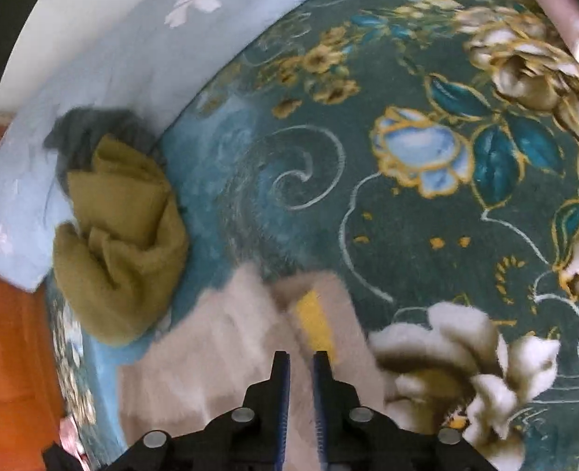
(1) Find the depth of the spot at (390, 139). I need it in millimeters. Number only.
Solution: 210
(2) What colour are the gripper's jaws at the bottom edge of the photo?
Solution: Black
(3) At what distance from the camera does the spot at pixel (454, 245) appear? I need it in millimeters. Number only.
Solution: 171
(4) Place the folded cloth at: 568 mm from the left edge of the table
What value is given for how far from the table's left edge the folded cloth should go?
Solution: 568 mm
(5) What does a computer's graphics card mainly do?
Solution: It processes and produces the images shown on the screen.
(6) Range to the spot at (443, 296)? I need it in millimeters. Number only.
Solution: 169
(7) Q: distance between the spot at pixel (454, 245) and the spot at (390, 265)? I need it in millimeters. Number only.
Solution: 48
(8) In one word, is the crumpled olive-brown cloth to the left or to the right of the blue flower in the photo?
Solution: Left
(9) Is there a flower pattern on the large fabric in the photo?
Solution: Yes, there is
